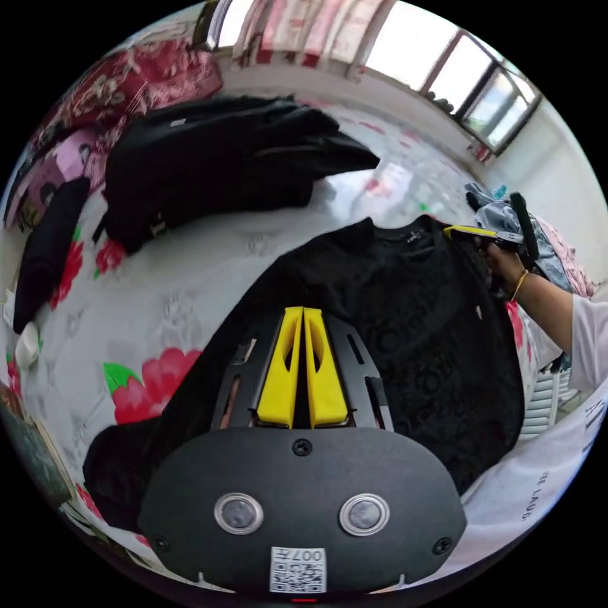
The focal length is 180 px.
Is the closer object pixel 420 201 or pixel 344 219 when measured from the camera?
pixel 344 219

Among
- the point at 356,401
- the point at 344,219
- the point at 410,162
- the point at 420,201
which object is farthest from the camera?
the point at 410,162

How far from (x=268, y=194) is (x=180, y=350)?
0.669 feet

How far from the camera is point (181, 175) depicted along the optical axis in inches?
4.80

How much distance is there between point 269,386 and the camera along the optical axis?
0.231ft

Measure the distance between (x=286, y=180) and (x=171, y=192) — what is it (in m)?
0.132

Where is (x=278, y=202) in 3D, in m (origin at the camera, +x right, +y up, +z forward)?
(-0.036, 0.144, 0.215)

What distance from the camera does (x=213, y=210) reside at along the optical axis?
0.175 meters

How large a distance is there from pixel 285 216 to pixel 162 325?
0.198 m

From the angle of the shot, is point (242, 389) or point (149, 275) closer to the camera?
point (242, 389)

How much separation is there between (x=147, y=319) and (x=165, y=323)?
25mm

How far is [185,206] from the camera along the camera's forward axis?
14.6 cm

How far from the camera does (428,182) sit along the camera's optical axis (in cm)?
41.9

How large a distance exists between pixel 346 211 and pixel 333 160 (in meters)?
0.085

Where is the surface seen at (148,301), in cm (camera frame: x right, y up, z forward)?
(-16.9, 0.8, 14.8)

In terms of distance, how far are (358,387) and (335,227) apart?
0.220m

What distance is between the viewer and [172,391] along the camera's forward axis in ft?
0.419

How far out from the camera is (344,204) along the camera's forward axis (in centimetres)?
25.7

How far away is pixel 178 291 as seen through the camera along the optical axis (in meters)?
0.159

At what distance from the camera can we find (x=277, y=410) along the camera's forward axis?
0.202ft

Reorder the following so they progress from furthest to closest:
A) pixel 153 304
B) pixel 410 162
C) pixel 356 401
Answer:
1. pixel 410 162
2. pixel 153 304
3. pixel 356 401

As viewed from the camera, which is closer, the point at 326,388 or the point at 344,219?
the point at 326,388

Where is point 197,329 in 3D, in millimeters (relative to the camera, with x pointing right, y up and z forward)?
(-103, -19, 153)
